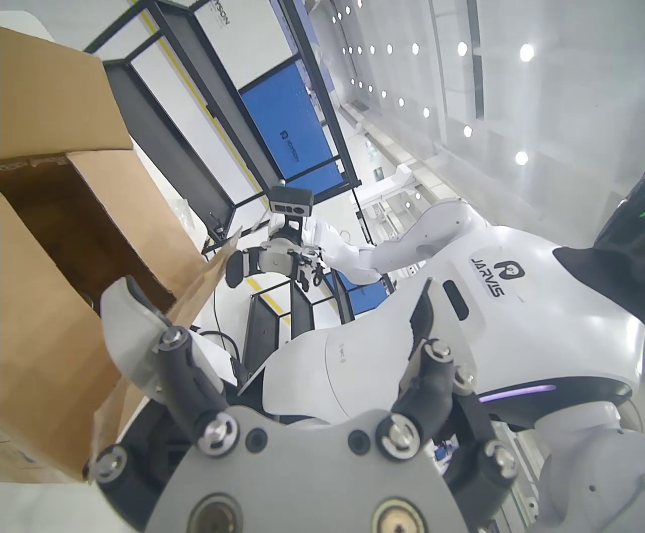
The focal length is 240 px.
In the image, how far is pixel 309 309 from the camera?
78.11 inches

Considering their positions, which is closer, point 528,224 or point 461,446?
point 461,446

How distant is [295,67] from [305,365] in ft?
9.472

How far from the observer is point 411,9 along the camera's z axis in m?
3.975

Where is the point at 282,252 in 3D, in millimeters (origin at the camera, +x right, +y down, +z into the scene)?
(-41, -30, 391)

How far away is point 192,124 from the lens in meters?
2.164

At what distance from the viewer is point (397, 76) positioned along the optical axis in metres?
5.234

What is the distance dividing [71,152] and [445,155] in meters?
6.568

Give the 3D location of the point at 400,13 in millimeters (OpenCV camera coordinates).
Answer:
(1761, -4864, 4199)

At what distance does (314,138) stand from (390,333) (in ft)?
9.437

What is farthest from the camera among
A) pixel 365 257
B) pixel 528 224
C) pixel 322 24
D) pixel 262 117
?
pixel 322 24

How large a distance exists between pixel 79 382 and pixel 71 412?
2.2cm

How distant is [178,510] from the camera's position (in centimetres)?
4.4

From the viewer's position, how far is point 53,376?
164mm

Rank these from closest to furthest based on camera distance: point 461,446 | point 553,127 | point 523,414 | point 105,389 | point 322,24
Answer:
point 461,446 < point 105,389 < point 523,414 < point 553,127 < point 322,24

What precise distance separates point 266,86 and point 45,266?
295.9cm

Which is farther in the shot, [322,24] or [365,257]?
[322,24]

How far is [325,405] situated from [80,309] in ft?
1.370

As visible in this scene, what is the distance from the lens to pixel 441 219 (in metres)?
0.504

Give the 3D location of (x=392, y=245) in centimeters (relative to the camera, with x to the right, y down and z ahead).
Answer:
(21.3, -6.4, 60.6)

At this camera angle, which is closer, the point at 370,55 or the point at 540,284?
the point at 540,284

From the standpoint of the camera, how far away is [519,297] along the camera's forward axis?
28.9 centimetres

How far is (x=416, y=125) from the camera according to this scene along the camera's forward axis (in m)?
5.628
